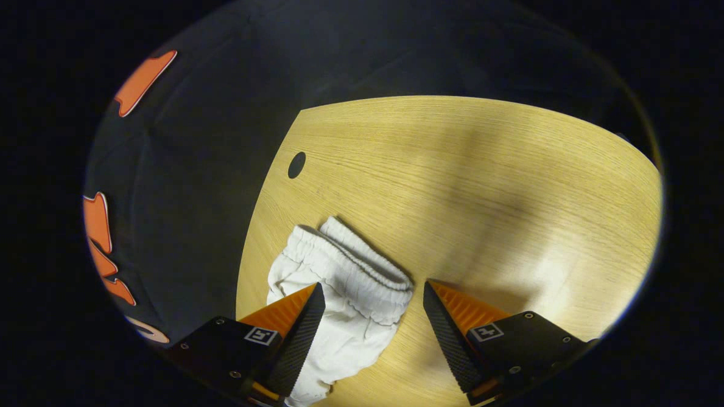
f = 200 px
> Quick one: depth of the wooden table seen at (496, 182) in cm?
14.5
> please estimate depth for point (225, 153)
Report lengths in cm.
36.2
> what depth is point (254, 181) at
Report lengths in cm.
43.8
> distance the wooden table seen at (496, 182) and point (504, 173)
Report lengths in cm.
1.3
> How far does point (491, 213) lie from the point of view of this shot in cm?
14.3
